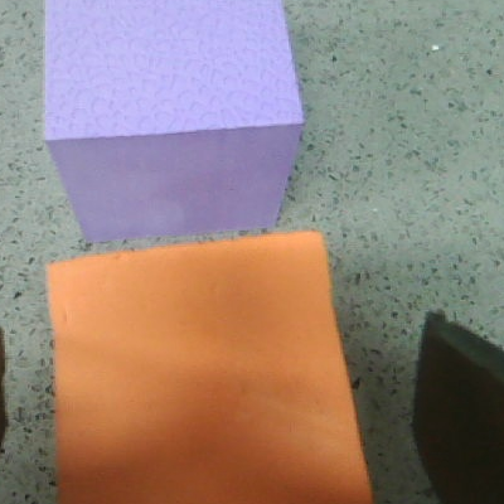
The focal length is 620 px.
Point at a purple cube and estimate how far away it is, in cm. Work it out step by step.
Position in the image: (169, 88)
Endpoints: (45, 95), (300, 95)
Span in the image = 300 − 45 = 255 px
Physical span ≈ 6.0 cm
Depth = focal length × physical span / span in the image = 620 × 6.0 / 255 = 14.6 cm
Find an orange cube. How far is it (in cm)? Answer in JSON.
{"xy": [207, 388], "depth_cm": 11.7}
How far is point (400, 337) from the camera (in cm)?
18.2
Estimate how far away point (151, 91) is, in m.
0.146
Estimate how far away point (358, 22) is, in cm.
23.3
